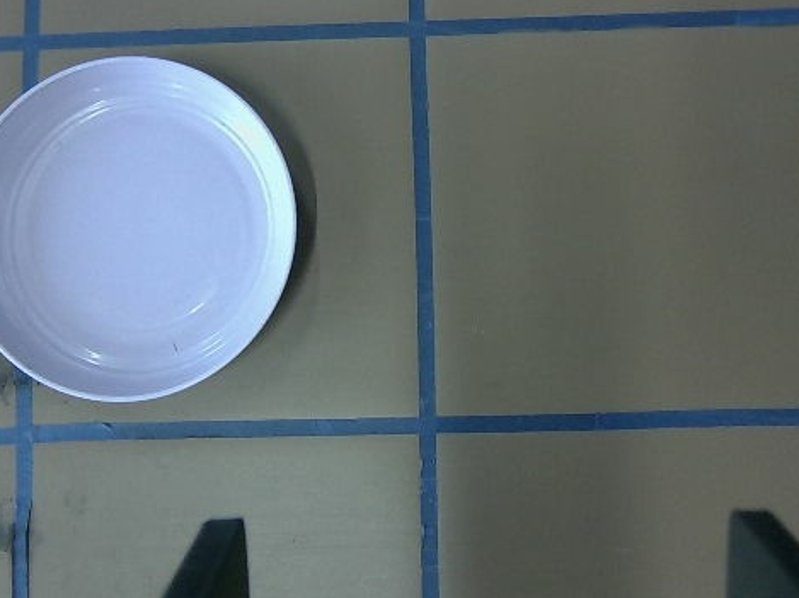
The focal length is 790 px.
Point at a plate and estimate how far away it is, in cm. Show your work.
Position in the image: (126, 215)
Endpoints: (124, 57), (124, 401)
Span in pixels = 401 - 57 = 344 px
Actual span: about 19.8 cm
Distance = focal length * actual span / span in pixels = 790 * 19.8 / 344 = 45.5 cm
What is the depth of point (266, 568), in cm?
45.4
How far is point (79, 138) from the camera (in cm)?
47.3
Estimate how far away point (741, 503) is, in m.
0.45
